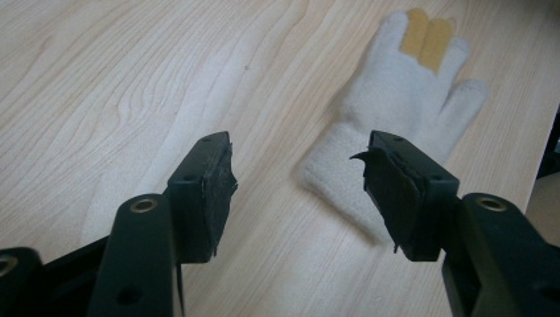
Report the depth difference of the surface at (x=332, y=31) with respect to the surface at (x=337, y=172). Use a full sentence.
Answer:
From the viewpoint, the surface at (x=332, y=31) is farther than the surface at (x=337, y=172) by approximately 5.6 centimetres.
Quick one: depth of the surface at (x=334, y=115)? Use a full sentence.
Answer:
Along the camera's viewing axis, the surface at (x=334, y=115) is 21.4 centimetres out.
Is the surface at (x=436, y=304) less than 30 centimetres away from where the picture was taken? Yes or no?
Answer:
Yes
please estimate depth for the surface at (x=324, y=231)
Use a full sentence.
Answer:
The camera is separated from the surface at (x=324, y=231) by 18.7 centimetres.
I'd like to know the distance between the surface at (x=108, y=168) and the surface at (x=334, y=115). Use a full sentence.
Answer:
distance from the surface at (x=108, y=168) to the surface at (x=334, y=115) is roughly 15.7 centimetres
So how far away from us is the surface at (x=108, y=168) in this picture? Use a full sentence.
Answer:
In this image, the depth of the surface at (x=108, y=168) is roughly 17.8 centimetres.
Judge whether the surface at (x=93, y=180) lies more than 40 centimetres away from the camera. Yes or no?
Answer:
No
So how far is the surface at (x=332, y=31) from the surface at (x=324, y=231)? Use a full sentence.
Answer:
Going straight from the surface at (x=332, y=31) to the surface at (x=324, y=231) covers 16.3 centimetres.
